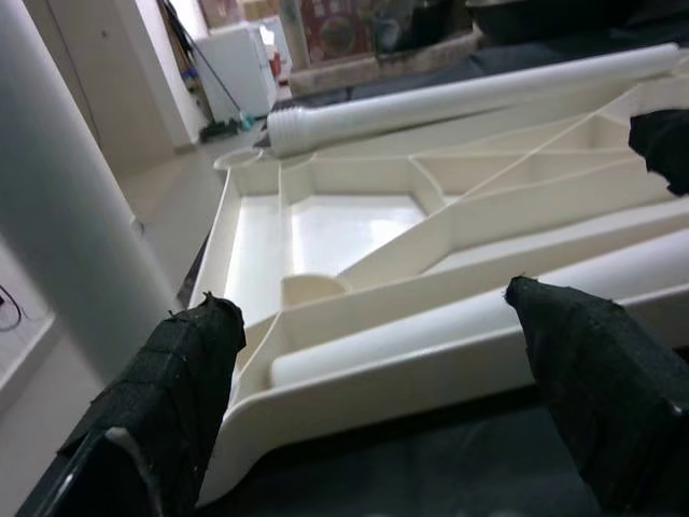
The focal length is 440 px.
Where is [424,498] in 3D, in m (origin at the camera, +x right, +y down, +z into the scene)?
(0.028, 0.088, 0.159)

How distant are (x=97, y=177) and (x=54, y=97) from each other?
0.079 ft

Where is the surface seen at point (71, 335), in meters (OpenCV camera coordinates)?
(-0.088, 0.025, 0.139)

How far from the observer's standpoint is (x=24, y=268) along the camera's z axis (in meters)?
0.124

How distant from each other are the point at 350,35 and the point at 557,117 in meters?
0.769

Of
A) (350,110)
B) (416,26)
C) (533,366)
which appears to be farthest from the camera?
(416,26)

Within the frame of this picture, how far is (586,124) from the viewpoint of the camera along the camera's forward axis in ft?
1.217

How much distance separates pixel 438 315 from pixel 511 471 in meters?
0.063

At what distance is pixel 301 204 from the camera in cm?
40.7

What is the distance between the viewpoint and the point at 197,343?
0.077 metres

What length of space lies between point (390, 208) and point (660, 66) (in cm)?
29.3

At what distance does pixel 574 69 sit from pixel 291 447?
16.23 inches

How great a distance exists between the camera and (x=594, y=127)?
372 mm

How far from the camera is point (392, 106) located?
41.5cm

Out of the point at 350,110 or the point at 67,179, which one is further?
the point at 350,110

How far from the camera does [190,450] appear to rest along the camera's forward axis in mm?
73

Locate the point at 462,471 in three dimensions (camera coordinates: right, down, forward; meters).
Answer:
(0.043, 0.081, 0.164)

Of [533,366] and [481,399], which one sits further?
[481,399]

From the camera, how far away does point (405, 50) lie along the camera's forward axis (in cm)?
103.3

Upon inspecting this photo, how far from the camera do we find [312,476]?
175 millimetres

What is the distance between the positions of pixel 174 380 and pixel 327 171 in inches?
13.75

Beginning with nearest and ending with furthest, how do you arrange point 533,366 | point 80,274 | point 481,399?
point 533,366 → point 80,274 → point 481,399

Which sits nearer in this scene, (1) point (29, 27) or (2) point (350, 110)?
(1) point (29, 27)
